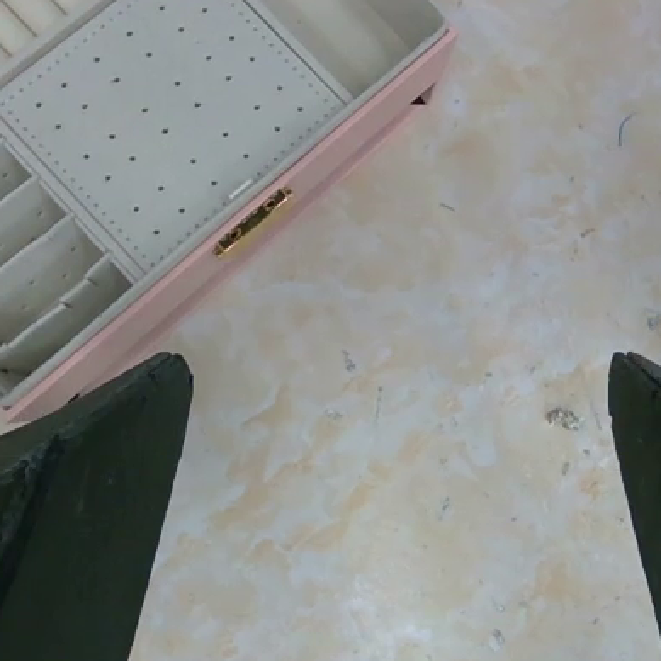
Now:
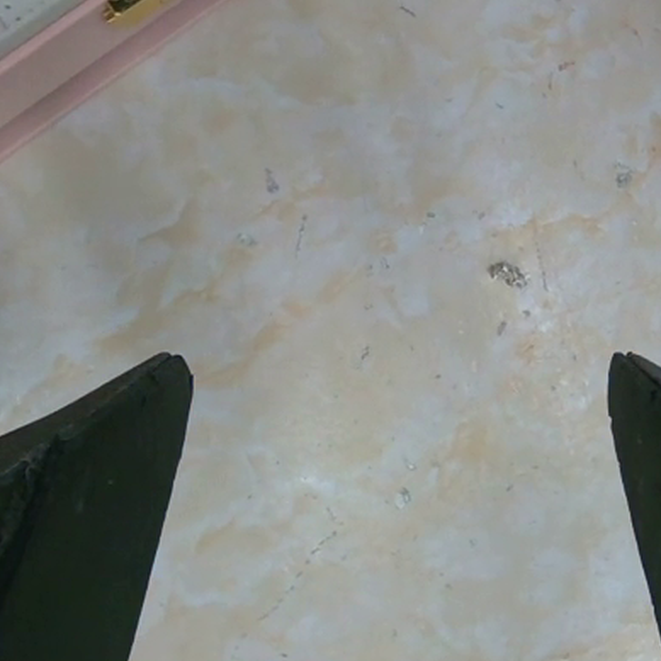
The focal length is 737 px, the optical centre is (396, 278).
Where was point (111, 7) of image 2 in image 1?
[220, 245]
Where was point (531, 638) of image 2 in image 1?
out of view
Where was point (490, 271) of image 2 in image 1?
[547, 417]
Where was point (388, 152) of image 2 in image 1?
[445, 324]
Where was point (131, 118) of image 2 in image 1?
[230, 322]
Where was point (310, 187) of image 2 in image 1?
[382, 362]
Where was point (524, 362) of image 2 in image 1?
[590, 498]
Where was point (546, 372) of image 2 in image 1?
[612, 506]
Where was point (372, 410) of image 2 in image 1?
[458, 557]
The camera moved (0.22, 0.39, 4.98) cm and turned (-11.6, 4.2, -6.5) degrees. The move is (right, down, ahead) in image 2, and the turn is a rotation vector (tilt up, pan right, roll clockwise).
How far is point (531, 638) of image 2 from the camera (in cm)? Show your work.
Match in image 1: out of view, so can't triangulate
Estimated depth ≈ 33.3 cm
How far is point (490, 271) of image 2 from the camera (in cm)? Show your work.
Match in image 1: (547, 417)
Lens distortion: small
Corrected for the turn = (547, 417) rotated by (11.6, -4.2, 6.5) degrees = (481, 278)
Disparity in x = 481 - 490 = -9 px, too small to triangulate
Estimated depth ≈ 31.9 cm
